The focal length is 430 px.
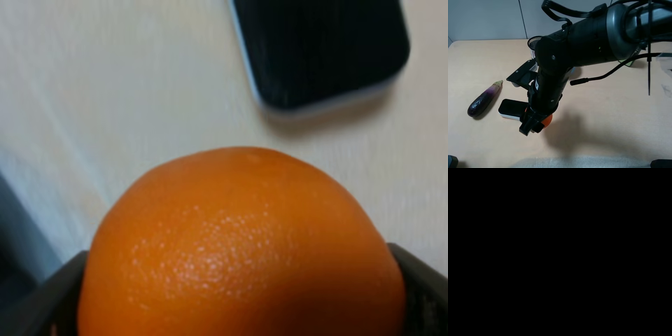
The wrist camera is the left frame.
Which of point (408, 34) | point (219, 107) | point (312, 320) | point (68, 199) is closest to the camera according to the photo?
point (312, 320)

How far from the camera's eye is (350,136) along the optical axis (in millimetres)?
179

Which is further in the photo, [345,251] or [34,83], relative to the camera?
[34,83]

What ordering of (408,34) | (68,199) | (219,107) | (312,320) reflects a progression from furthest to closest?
(68,199), (219,107), (408,34), (312,320)

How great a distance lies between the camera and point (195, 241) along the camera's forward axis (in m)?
0.08

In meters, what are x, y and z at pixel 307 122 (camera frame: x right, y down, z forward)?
(0.035, -0.019, 0.181)

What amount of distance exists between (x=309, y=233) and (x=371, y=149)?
0.11m

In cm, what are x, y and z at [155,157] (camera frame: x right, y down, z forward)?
(-3.2, -0.5, 19.5)

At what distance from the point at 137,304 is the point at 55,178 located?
0.15 meters

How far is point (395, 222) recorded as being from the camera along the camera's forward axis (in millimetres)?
183

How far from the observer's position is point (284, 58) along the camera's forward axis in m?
0.17

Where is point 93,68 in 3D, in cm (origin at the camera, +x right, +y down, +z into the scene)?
(-6.0, -4.5, 19.3)

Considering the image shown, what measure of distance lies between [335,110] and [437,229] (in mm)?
66

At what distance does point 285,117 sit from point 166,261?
11.8 cm

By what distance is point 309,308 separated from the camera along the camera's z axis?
0.254ft

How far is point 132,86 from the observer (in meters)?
0.19

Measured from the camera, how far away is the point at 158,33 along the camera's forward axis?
7.27 inches

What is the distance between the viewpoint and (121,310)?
7.8cm

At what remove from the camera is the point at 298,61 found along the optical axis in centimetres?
17.2

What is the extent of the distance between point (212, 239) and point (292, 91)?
0.365ft

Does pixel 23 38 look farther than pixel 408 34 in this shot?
Yes

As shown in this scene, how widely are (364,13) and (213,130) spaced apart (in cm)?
7.6

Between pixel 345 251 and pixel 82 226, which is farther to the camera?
pixel 82 226
